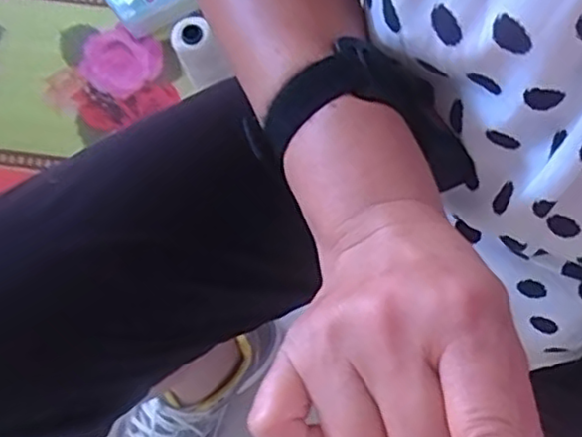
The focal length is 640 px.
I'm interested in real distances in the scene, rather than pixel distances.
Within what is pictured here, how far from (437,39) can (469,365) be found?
0.148 metres

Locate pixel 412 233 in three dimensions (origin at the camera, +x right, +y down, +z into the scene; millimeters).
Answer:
(46, 6, 238)

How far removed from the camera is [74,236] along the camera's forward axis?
0.326 meters

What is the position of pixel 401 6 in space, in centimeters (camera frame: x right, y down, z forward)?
(4.7, -8.6, 27.4)

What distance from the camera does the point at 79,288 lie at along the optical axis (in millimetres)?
324

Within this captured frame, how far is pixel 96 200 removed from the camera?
1.115 ft

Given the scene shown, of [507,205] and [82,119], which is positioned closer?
[507,205]

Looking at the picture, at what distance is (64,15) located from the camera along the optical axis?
0.909 metres

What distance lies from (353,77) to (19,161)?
2.221 ft

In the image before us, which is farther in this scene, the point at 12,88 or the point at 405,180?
the point at 12,88

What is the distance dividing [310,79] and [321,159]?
0.128 ft

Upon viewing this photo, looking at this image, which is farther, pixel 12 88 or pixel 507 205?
pixel 12 88

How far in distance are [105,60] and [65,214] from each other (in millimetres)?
598

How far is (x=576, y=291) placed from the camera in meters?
0.350

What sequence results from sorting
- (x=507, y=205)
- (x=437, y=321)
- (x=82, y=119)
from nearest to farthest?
(x=437, y=321), (x=507, y=205), (x=82, y=119)

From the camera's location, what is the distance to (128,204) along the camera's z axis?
342 mm

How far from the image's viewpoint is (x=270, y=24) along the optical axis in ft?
1.013

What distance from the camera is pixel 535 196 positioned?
27.5 cm

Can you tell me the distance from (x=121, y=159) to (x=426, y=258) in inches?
8.04

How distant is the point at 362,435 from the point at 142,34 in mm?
768

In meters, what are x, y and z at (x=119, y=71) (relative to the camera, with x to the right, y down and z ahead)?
(-0.203, -0.177, 0.881)

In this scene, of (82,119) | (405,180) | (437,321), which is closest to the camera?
(437,321)

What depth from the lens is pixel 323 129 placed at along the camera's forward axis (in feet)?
0.914
